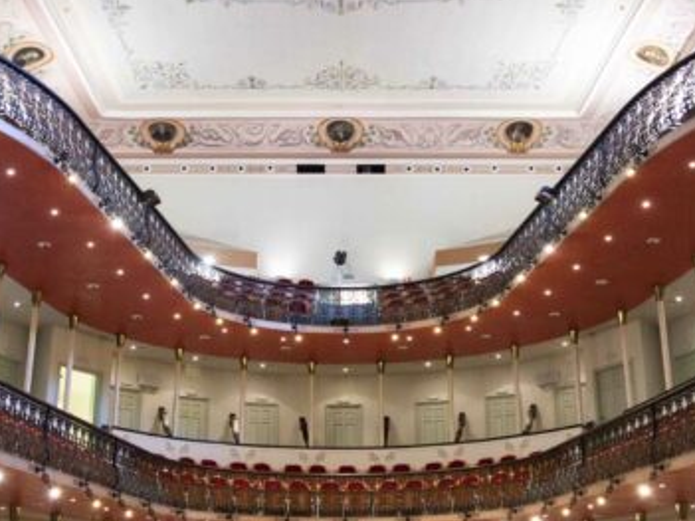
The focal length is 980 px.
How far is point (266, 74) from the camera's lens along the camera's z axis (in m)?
27.9

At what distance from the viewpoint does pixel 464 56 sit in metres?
27.3

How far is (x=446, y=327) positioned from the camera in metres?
24.7

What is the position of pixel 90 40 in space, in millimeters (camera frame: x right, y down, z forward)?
(-6771, -5783, 25890)

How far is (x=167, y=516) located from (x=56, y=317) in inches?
218

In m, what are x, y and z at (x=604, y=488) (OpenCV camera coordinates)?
(4.69, 4.15, 17.96)

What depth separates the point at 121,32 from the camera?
25.8 metres

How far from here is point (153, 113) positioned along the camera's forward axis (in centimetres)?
2899

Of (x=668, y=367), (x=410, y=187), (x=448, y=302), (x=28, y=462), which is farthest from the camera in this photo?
(x=410, y=187)

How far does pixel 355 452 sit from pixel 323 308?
13.0 feet

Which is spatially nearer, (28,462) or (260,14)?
(28,462)

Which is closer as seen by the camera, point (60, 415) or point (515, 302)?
point (60, 415)

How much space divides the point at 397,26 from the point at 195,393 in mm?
11483

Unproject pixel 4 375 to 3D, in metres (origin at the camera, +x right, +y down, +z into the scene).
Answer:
(-7.90, 2.65, 22.76)

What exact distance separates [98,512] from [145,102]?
41.4ft

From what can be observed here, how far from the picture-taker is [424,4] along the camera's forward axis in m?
25.6

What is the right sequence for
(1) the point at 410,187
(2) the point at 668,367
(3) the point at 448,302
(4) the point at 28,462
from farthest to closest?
(1) the point at 410,187 → (3) the point at 448,302 → (2) the point at 668,367 → (4) the point at 28,462

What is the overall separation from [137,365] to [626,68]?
15.4 metres

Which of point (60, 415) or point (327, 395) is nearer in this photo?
point (60, 415)

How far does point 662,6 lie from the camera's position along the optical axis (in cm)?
2341

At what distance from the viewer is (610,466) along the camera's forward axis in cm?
1780

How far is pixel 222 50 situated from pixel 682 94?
48.3 ft

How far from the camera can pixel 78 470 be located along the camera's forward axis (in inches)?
697
